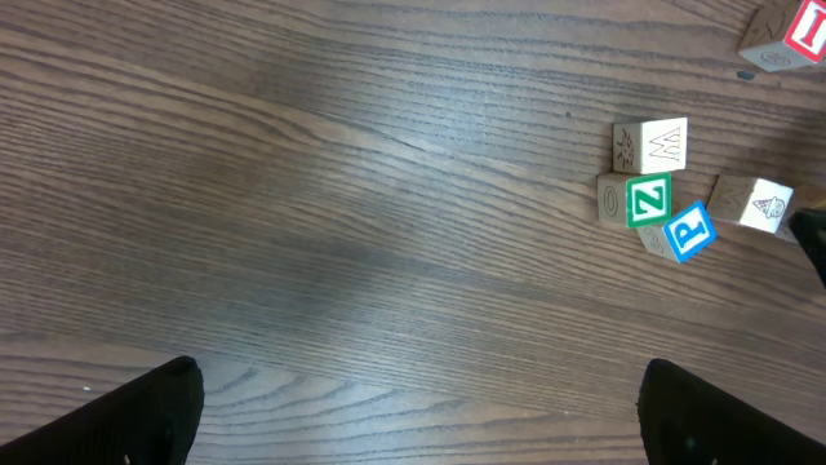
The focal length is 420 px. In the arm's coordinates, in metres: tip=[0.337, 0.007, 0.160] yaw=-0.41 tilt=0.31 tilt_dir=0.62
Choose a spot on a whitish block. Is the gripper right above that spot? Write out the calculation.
Whitish block: pixel (750, 199)
Going straight down, the gripper lands at: (368, 236)
Error right in the picture ≈ 0.238 m
Error up in the picture ≈ 0.024 m
Picture right, in the arm's axes = (cos(yaw), sin(yaw)) = (cos(-0.41), sin(-0.41)) = (0.917, -0.399)
Picture up, in the arm's axes = (-sin(yaw), cos(yaw)) = (0.399, 0.917)
Move = error right · picture right + error up · picture up = 0.238 · (0.917, -0.399) + 0.024 · (0.399, 0.917) = (0.228, -0.073) m
Target = tip + move = (0.337, 0.007) + (0.228, -0.073) = (0.565, -0.066) m
Length of the move = √(0.228² + (-0.073)²) = 0.239 m
Lined up (within 0.02 m)? 0.239 ≥ 0.02, so no
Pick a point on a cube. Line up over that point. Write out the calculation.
Cube: pixel (649, 142)
Going straight down, the gripper lands at: (368, 236)
Error right in the picture ≈ 0.161 m
Error up in the picture ≈ 0.058 m
Picture right, in the arm's axes = (cos(yaw), sin(yaw)) = (cos(-0.41), sin(-0.41)) = (0.917, -0.399)
Picture up, in the arm's axes = (-sin(yaw), cos(yaw)) = (0.399, 0.917)
Move = error right · picture right + error up · picture up = 0.161 · (0.917, -0.399) + 0.058 · (0.399, 0.917) = (0.171, -0.011) m
Target = tip + move = (0.337, 0.007) + (0.171, -0.011) = (0.508, -0.004) m
Length of the move = √(0.171² + (-0.011)²) = 0.171 m
Already lined up (within 0.02 m)? 0.171 ≥ 0.02, so no
